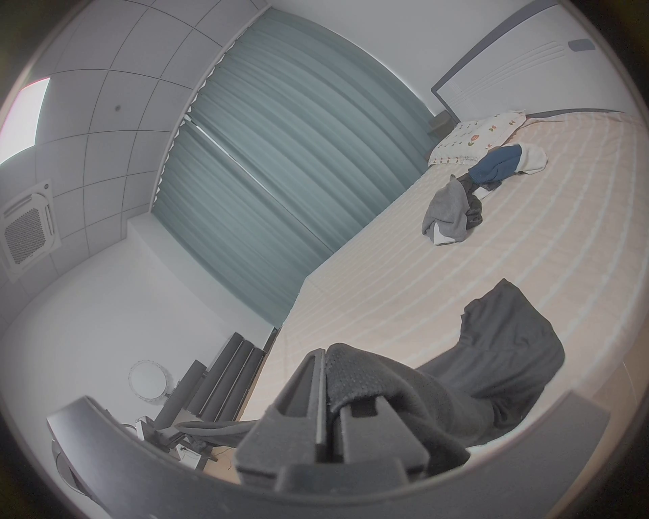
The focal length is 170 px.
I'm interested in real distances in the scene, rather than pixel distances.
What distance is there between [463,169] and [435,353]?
90.8cm

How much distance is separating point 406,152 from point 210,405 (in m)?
3.27

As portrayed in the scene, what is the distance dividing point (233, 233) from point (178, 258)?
3.612 ft

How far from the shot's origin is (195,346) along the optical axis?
1860mm

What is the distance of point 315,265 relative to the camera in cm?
202.1

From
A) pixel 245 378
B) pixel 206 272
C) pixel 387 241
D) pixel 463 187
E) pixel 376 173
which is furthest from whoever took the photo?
pixel 206 272

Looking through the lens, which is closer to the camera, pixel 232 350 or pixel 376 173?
pixel 376 173

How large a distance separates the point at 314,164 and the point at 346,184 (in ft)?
1.22

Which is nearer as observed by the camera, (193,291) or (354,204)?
(354,204)

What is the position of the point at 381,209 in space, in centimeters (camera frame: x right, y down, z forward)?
(56.6, -49.0, 162.3)

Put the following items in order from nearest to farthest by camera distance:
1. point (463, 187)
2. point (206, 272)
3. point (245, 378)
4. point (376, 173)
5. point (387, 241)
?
1. point (463, 187)
2. point (387, 241)
3. point (376, 173)
4. point (245, 378)
5. point (206, 272)

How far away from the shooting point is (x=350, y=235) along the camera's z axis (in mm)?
1793

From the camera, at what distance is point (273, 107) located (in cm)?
132.8

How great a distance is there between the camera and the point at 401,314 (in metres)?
0.47

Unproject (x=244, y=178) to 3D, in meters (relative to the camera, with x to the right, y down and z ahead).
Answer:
(-0.857, -0.879, 1.690)

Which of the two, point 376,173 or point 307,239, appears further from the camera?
point 307,239

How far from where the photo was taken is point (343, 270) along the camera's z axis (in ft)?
3.58

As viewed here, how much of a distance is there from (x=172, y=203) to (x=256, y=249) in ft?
5.08

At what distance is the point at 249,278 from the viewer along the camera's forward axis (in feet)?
7.56

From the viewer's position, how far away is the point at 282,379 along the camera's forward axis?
2.180ft

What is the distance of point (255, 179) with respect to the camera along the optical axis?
1684 mm

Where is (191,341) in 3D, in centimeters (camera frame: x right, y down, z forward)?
(-176.2, 108.2, 186.3)

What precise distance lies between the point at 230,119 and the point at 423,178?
197.9cm
